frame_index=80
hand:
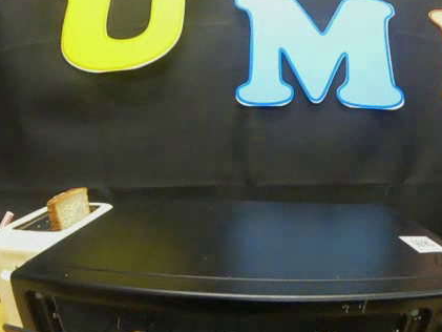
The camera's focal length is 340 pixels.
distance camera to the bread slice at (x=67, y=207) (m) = 0.42
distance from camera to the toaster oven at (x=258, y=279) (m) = 0.19
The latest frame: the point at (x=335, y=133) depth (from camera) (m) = 0.66
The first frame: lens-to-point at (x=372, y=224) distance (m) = 0.30
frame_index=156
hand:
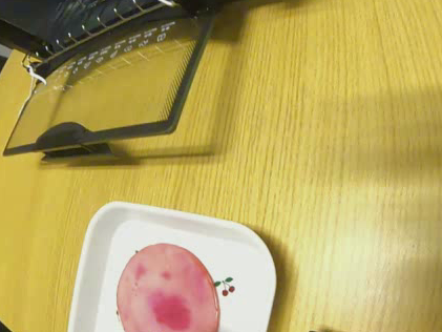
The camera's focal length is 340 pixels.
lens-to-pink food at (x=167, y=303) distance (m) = 0.19
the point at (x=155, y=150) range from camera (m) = 0.25
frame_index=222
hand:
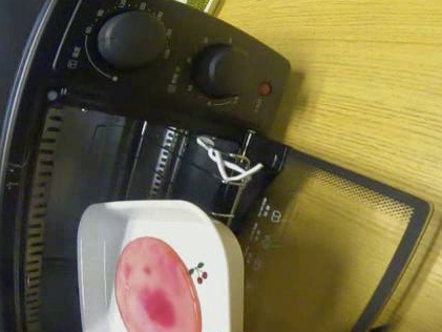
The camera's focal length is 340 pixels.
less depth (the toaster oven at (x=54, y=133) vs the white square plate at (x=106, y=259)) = toaster oven
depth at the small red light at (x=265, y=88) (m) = 0.23
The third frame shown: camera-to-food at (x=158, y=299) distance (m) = 0.18
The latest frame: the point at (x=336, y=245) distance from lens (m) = 0.20
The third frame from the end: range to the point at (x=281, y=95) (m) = 0.66
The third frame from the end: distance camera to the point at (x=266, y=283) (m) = 0.18
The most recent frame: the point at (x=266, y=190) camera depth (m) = 0.24
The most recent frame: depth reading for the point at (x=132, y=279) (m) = 0.20
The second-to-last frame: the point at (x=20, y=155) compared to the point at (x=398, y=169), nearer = point at (x=398, y=169)
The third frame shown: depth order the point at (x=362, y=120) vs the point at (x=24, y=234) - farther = point at (x=362, y=120)
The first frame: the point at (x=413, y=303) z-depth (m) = 0.16
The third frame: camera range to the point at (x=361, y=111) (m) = 0.21
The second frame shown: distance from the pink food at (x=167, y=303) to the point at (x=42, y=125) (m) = 0.22
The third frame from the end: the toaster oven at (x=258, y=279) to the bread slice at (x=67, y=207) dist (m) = 0.33
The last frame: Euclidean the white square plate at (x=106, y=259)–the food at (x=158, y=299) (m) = 0.06
